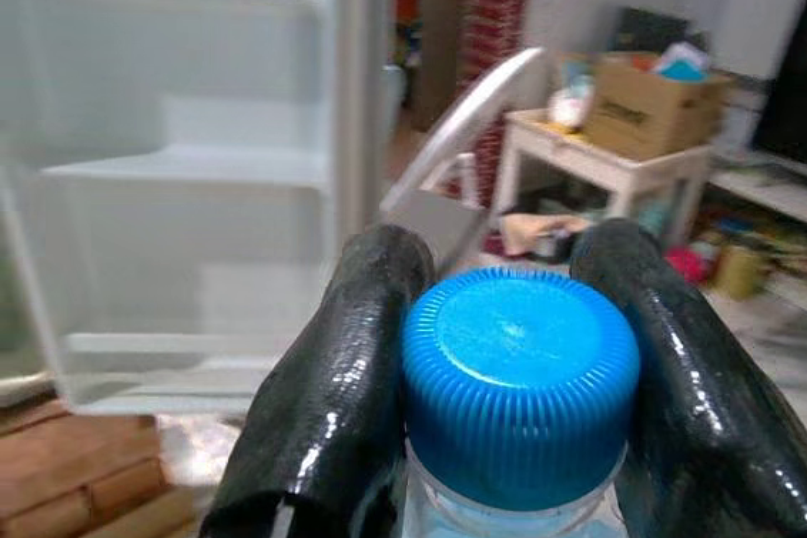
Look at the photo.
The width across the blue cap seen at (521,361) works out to 26 mm.
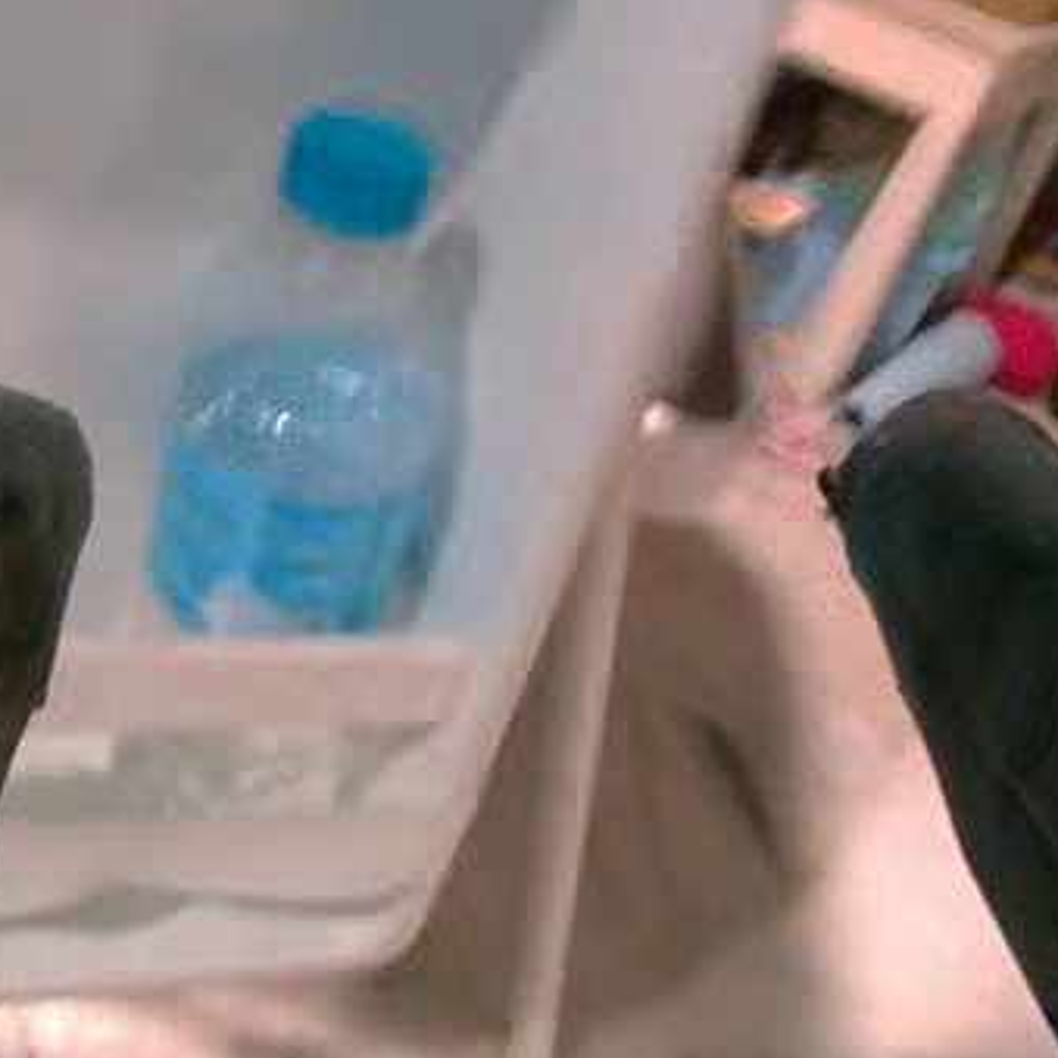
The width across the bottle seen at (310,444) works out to 54 mm.
